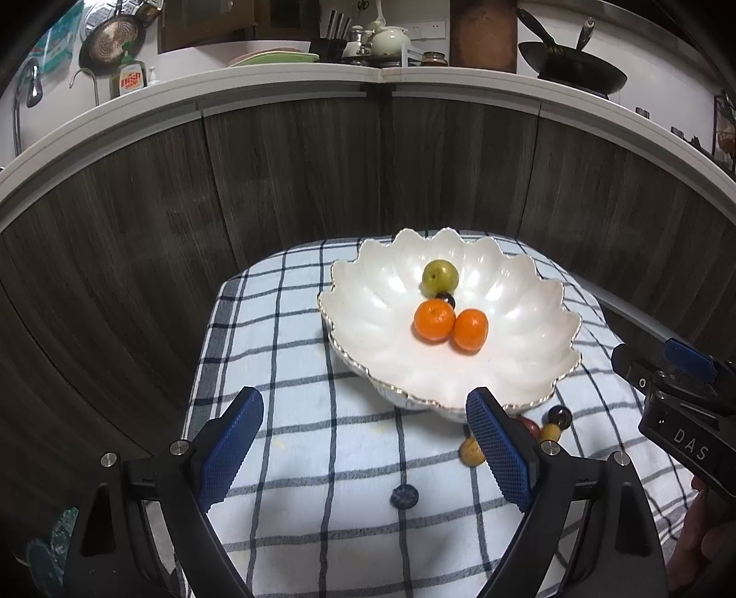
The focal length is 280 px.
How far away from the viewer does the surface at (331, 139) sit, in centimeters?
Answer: 52 cm.
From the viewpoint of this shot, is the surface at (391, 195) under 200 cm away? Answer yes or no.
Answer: Yes.
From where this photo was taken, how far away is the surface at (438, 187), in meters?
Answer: 0.61 m.
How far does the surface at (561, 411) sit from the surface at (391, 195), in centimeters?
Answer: 66 cm.
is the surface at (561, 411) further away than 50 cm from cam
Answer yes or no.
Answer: No.
